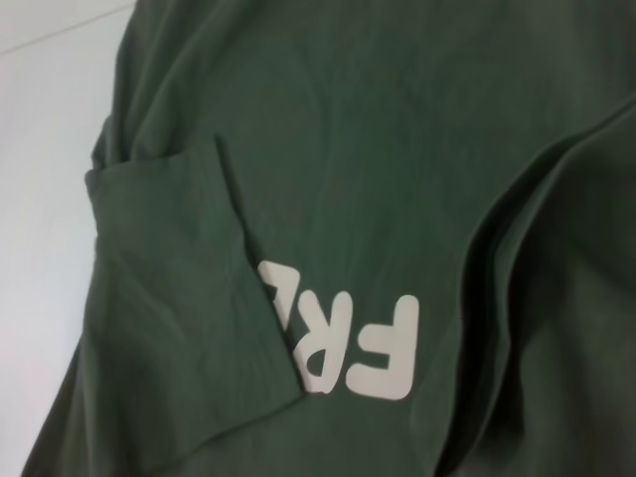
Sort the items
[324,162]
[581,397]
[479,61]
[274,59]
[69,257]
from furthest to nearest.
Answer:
[69,257]
[274,59]
[324,162]
[479,61]
[581,397]

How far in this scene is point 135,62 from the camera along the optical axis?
0.458 metres

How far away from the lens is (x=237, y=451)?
1.026 feet

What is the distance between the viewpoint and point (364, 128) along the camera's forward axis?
31.7cm

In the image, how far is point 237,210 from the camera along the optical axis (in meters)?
0.360

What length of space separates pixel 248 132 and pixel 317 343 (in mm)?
144

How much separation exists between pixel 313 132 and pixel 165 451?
196 millimetres

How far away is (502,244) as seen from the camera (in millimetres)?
256

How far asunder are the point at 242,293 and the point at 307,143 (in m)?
0.092

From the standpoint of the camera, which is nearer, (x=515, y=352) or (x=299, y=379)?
(x=515, y=352)

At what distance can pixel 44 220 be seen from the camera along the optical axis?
50.4 centimetres

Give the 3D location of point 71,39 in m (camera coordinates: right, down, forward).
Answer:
(-0.231, -0.184, 0.555)

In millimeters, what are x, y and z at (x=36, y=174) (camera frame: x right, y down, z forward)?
(-252, -59, 532)

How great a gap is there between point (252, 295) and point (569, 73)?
190 millimetres

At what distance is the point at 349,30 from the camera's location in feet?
1.119

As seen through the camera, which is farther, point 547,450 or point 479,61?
point 479,61

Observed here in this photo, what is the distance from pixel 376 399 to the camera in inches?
10.75

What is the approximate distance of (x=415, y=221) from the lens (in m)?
0.284

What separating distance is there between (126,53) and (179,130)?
0.333ft

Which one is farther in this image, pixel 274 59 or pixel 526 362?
pixel 274 59

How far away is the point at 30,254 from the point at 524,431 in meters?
0.424

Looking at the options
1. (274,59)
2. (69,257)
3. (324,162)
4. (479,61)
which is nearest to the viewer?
(479,61)

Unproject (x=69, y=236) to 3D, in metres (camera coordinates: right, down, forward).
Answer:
(-0.199, -0.004, 0.474)
